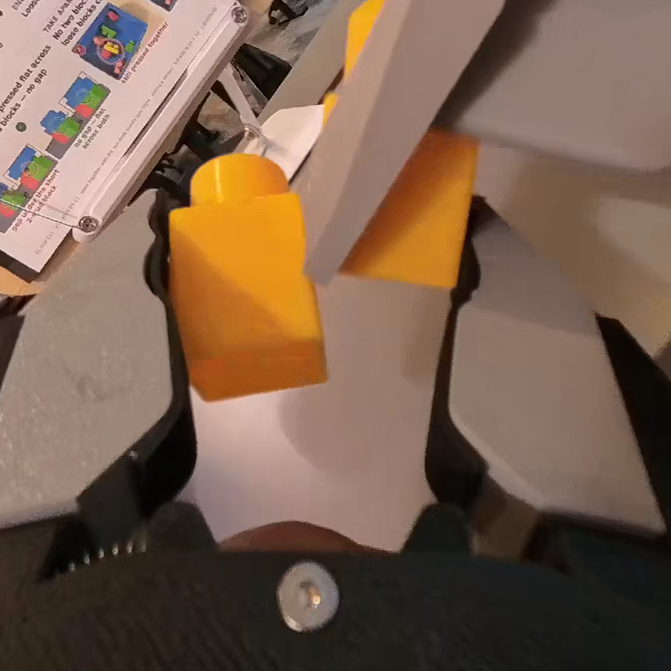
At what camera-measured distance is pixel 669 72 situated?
0.08 m

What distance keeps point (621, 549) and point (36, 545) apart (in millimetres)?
65

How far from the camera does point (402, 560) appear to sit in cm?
5.8

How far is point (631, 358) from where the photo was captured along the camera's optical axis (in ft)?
0.28

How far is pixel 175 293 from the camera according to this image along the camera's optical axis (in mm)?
108

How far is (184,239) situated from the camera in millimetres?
107

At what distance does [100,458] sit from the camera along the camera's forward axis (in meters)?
0.07

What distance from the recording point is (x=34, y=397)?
76mm

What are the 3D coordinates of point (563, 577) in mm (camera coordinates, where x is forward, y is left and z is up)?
(58, -23, -23)

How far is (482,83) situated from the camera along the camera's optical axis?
0.260 ft

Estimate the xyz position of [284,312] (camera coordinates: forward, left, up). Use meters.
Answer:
(0.107, 0.011, 0.007)

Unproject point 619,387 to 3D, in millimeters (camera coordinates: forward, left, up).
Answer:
(81, -42, -6)

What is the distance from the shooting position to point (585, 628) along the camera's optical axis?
5.5 centimetres
